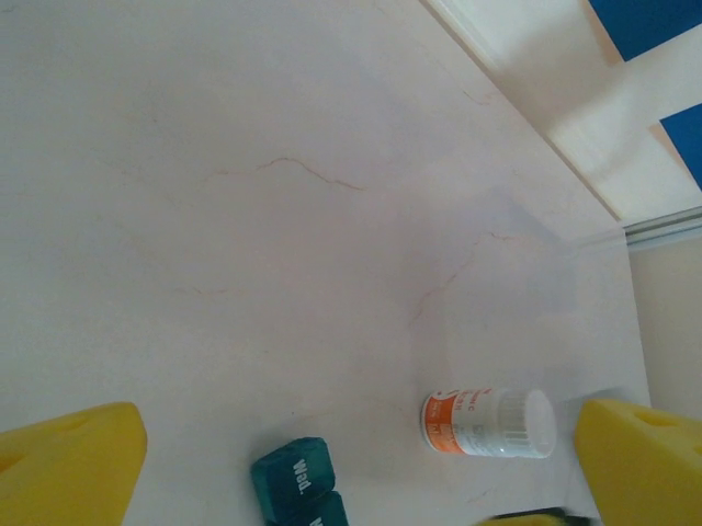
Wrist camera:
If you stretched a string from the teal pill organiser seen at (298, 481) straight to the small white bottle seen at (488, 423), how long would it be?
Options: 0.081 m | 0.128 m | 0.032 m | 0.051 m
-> 0.128 m
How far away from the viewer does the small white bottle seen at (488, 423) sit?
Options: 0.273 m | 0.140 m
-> 0.273 m
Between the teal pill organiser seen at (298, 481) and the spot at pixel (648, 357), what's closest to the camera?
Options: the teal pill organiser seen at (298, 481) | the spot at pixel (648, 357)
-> the teal pill organiser seen at (298, 481)
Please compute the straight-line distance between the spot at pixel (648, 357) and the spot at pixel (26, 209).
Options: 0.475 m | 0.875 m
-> 0.875 m
